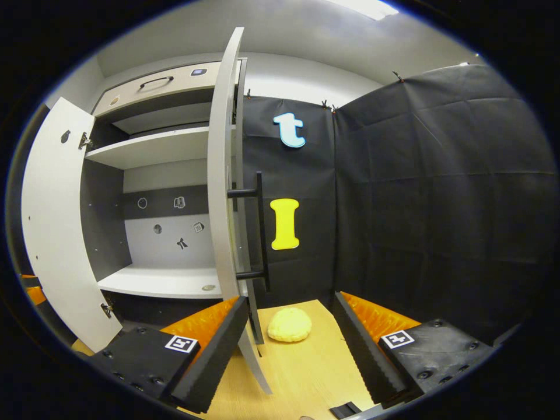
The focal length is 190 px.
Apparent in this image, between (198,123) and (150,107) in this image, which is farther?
(198,123)

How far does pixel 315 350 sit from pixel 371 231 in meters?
0.746

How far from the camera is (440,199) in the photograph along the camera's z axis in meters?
0.571

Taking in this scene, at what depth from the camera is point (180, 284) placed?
42.3 cm

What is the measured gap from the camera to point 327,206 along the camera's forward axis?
3.833ft

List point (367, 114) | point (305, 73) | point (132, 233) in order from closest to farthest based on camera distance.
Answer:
point (132, 233) < point (367, 114) < point (305, 73)

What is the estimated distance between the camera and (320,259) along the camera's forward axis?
115.3 centimetres

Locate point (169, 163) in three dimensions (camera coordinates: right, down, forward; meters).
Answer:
(-0.417, -0.200, 0.595)

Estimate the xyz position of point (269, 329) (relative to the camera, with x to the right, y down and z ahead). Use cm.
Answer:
(-4.5, 52.2, 58.3)

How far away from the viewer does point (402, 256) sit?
0.745 m

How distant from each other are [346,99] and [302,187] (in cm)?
106.2

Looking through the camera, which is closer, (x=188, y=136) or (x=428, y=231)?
(x=188, y=136)

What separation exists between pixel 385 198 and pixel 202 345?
999 millimetres

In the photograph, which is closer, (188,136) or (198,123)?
(188,136)

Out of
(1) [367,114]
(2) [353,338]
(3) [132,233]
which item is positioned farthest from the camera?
(1) [367,114]

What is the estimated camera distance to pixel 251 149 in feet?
3.409

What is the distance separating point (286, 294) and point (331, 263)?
38.3cm

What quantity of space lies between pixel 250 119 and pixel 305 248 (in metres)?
0.991

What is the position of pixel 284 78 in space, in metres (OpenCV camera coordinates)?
(0.027, -1.244, 1.185)

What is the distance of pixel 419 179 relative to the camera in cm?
66.8

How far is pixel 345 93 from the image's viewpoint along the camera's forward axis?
129.8 centimetres

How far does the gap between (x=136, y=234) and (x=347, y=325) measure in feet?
2.495

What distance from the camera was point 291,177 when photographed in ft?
3.625
